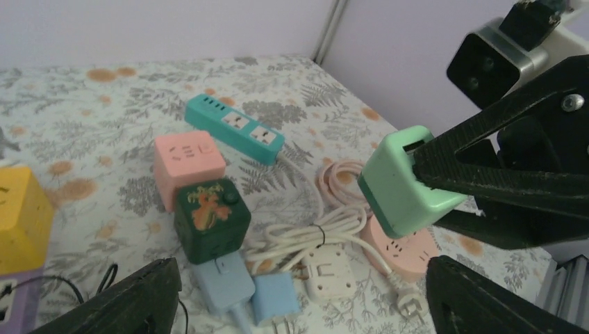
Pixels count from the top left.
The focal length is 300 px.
Operator: If a flash went off at the camera, which object would its light reach last, the dark green cube socket at <213, 215> or the teal power strip at <211, 116>?
Robot: the teal power strip
Operator: Which image half, right or left, should the arm drop a lid in so it is on the other side from the yellow cube at <25, 204>?
Robot: right
Operator: Discarding the one that sits lower in the picture, which of the dark green cube socket at <213, 215> or the pink cube socket at <189, 161> is kept?
Robot: the pink cube socket
Operator: In pixel coordinates, is x of the dark green cube socket at <213, 215> minus x of the yellow cube at <25, 204> negative or positive?
Robot: positive
Operator: Does the pink cube socket at <189, 161> lie within pixel columns width / 2 to width?
Robot: no
Operator: Which side edge, left or right, could the pink cube socket at <189, 161> reach only after the longer sideways trip?
Robot: right
